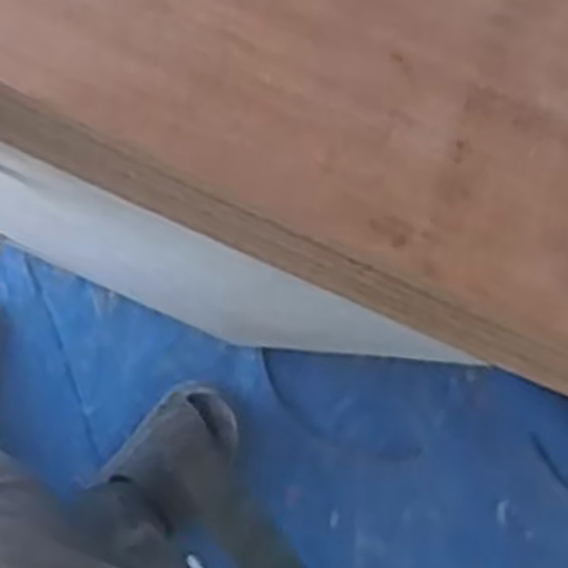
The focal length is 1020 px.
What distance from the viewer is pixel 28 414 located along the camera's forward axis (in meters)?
1.211

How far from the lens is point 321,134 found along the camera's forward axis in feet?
2.144

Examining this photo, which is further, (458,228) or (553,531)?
(553,531)

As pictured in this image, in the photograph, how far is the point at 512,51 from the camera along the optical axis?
675 mm

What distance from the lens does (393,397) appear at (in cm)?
132.0

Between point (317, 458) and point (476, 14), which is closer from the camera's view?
point (476, 14)

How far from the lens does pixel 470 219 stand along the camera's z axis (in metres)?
0.676

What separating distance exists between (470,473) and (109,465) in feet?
1.526

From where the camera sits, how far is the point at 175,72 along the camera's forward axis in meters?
0.639

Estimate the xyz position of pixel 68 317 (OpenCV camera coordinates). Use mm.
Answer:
(-263, 41, 1220)

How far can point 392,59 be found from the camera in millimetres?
666

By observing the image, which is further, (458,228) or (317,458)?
(317,458)

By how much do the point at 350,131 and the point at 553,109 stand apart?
13.6 cm

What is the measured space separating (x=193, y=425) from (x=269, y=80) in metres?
0.662

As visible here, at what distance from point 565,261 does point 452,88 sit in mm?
135

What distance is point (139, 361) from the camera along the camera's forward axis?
1.247 meters

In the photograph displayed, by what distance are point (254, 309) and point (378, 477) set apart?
0.890 ft

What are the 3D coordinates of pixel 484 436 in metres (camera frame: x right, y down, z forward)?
(0.255, 0.194, 1.344)

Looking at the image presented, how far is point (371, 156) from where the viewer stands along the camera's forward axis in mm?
664

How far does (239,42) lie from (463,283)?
0.215m

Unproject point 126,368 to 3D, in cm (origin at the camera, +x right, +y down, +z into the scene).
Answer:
(-19.5, 10.3, 124.3)
